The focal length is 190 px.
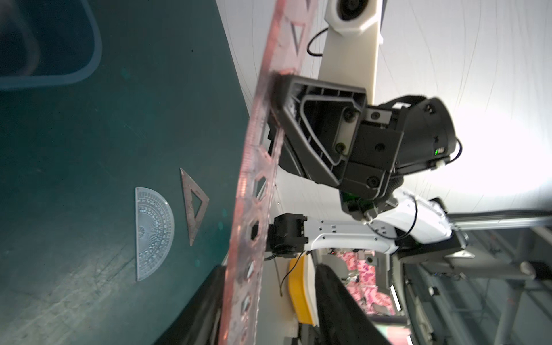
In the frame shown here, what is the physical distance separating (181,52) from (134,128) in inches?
7.33

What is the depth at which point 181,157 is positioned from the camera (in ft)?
1.051

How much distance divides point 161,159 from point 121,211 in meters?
0.086

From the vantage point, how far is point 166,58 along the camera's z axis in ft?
1.041

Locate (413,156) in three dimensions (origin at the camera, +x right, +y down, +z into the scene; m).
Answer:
(0.141, -0.011, 0.195)

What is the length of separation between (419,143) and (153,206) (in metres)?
0.322

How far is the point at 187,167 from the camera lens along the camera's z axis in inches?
13.05

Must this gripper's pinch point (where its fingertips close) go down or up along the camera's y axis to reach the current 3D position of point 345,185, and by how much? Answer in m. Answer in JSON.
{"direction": "up", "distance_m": 0.038}

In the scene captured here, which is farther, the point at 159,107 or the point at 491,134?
the point at 491,134

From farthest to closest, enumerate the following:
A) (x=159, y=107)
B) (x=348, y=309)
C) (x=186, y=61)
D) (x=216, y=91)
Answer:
(x=216, y=91) → (x=186, y=61) → (x=159, y=107) → (x=348, y=309)

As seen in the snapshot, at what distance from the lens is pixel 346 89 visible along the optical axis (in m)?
0.124

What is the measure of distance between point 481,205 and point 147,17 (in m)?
1.023

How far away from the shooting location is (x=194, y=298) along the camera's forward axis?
0.236 feet

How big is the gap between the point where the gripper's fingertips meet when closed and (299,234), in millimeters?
370

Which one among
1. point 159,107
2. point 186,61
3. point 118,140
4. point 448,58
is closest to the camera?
point 118,140

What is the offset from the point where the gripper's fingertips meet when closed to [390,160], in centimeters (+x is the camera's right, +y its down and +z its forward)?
(8.5, -5.6, 4.5)

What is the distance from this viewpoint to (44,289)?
15.7cm

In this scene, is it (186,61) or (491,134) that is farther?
(491,134)

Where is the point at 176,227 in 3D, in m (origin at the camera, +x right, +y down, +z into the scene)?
(-0.147, 0.084, 0.292)

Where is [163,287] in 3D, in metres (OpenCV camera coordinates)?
(-0.147, 0.149, 0.257)

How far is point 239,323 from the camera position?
0.079 metres

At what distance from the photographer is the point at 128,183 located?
9.19 inches

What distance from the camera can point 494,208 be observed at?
646mm

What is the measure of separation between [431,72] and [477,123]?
0.203 metres

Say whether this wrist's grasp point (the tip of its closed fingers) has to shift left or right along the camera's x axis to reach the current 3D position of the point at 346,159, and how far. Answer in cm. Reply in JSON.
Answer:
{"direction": "right", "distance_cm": 5.3}

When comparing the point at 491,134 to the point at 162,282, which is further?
the point at 491,134

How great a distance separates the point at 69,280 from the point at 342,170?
253 mm
